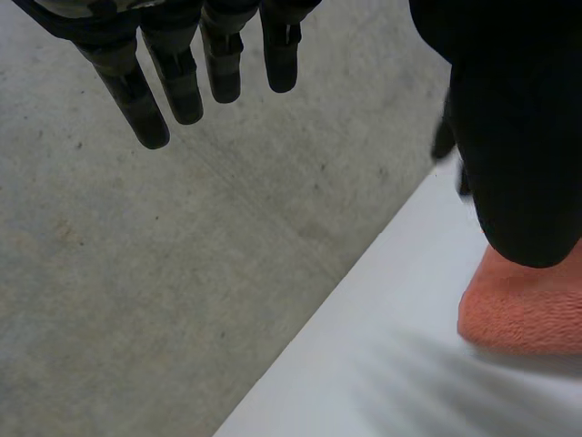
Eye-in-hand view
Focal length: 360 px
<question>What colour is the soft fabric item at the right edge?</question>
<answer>Orange-pink, like coral</answer>
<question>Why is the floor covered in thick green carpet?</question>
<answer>It isn't carpeted; the floor is bare, grey and looks like concrete.</answer>
<question>Give the depth of the spot at pixel (206,376) relative to the camera.</question>
<answer>606 millimeters</answer>
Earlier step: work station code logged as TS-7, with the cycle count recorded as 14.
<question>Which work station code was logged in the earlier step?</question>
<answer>The work station code logged was TS-7.</answer>
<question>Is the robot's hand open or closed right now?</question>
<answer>The hand looks open, with its fingers extended and nothing held between them.</answer>
